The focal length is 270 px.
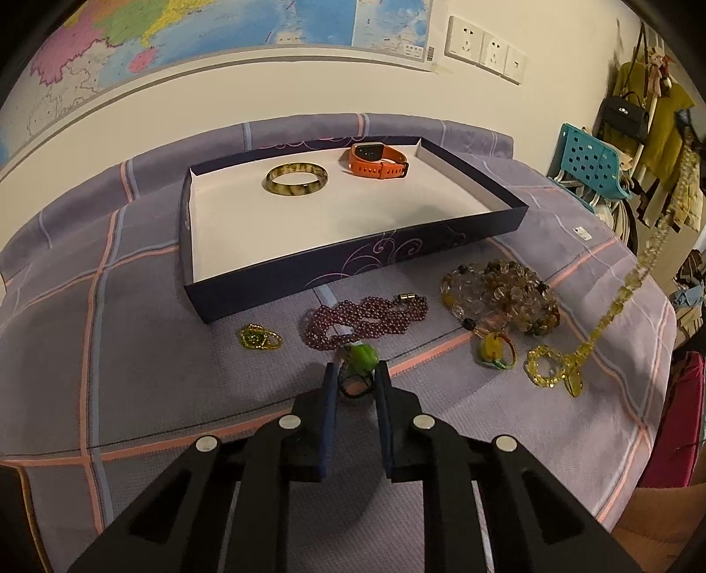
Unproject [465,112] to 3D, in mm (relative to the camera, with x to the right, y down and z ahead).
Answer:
(224, -384, 406)

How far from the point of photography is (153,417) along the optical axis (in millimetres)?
101

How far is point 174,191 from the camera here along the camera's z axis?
0.770ft

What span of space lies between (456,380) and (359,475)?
0.071 metres

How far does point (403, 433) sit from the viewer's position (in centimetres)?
7.6

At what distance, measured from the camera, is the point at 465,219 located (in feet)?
0.607

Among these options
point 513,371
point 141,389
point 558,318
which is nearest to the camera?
point 141,389

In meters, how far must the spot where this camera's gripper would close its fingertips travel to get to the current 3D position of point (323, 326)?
0.034

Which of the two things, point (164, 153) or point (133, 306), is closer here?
point (133, 306)

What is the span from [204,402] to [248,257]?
0.104 m

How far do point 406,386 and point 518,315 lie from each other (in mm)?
93

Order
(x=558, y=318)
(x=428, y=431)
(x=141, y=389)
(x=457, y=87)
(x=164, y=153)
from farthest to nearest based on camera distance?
(x=457, y=87) > (x=164, y=153) > (x=558, y=318) > (x=141, y=389) > (x=428, y=431)

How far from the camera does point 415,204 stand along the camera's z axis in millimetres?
243

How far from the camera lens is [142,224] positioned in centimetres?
19.5

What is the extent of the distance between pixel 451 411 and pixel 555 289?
161mm

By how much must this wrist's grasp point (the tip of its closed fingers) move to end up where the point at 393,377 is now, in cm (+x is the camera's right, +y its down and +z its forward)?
(2.0, 0.3, 0.3)

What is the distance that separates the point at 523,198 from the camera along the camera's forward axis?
0.304m

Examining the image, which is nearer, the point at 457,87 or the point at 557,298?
the point at 557,298

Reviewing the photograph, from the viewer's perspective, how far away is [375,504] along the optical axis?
0.092 metres

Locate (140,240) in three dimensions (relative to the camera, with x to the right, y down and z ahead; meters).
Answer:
(-0.190, -0.057, 0.181)

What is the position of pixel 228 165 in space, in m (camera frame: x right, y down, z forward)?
(-0.133, -0.148, 0.237)

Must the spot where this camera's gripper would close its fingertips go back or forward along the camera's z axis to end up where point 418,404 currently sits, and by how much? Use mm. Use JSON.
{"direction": "back", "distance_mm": 41}

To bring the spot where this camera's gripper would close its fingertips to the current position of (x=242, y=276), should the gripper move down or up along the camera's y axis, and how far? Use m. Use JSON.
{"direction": "up", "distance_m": 0.049}

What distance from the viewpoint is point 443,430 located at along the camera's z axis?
0.236ft

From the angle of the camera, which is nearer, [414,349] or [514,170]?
[414,349]

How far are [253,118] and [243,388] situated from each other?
0.346 metres

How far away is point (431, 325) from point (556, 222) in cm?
28.8
